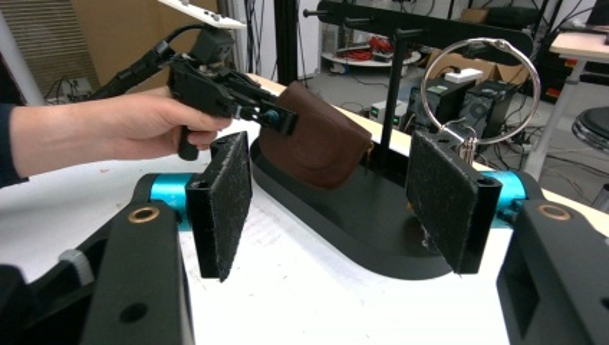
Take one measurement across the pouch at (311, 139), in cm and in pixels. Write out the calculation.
Actual size ~ 8.7 cm
Opposite edges: (288, 173), (334, 108)
Size in pixels = sqrt((334 - 288)**2 + (173 - 108)**2) = 80 px
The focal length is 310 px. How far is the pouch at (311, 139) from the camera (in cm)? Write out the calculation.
Depth = focal length * actual size / size in pixels = 310 * 8.7 / 80 = 33.7 cm
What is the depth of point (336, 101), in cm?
243.3
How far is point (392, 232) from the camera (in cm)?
32.1
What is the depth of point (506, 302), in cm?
7.4
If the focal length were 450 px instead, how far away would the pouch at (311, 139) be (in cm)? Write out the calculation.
Depth = focal length * actual size / size in pixels = 450 * 8.7 / 80 = 48.9 cm
